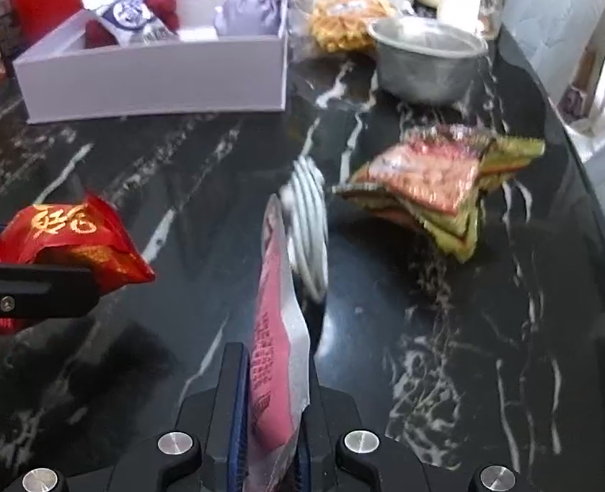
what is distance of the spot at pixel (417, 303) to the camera 0.201 metres
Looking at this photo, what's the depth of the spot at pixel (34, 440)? 0.143 metres
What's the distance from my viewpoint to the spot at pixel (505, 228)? 0.240 metres
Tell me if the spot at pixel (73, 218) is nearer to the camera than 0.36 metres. Yes
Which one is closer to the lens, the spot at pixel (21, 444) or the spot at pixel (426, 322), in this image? The spot at pixel (21, 444)
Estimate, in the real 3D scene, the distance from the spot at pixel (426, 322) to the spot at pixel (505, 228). 0.089 metres
